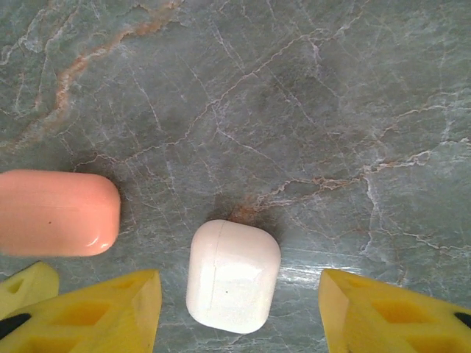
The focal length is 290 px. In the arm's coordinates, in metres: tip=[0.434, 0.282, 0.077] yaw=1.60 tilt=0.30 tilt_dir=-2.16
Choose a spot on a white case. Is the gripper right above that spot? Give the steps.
White case: at (234, 257)
Going straight down, the gripper lands at: (266, 214)
Gap right in the image ≈ -0.011 m
Gap up in the image ≈ -0.015 m
Image right, in the arm's axes = (cos(yaw), sin(yaw)) = (cos(1.60), sin(1.60)) = (-0.029, 1.000)
Image up, in the arm's axes = (-sin(yaw), cos(yaw)) = (-1.000, -0.029)
Move = gap right × image right + gap up × image up = -0.011 × (-0.029, 1.000) + (-0.015) × (-1.000, -0.029) = (0.015, -0.011) m
Target = tip + move = (0.434, 0.282) + (0.015, -0.011) = (0.449, 0.271) m
Distance to move = √(0.015² + (-0.011)²) = 0.019 m
Lined up (within 0.02 m)? 0.019 < 0.02, so yes
